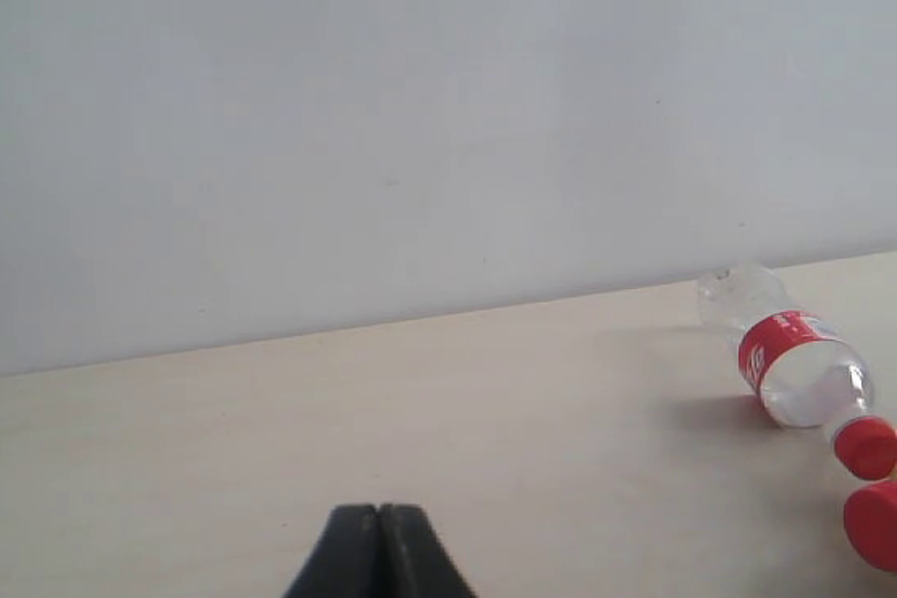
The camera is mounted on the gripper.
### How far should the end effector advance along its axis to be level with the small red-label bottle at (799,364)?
34.9 centimeters.

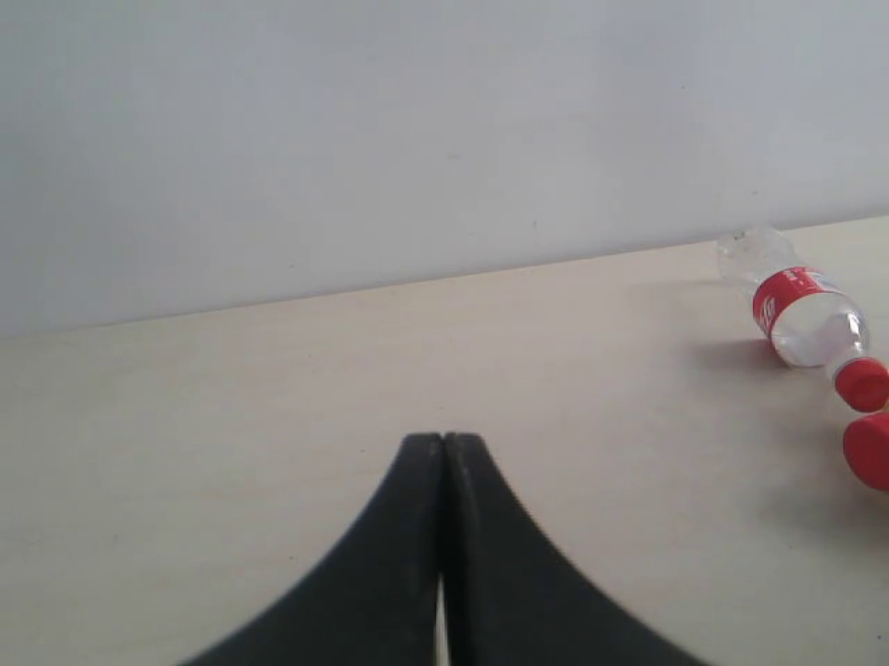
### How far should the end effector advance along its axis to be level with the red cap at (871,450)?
22.3 centimeters.

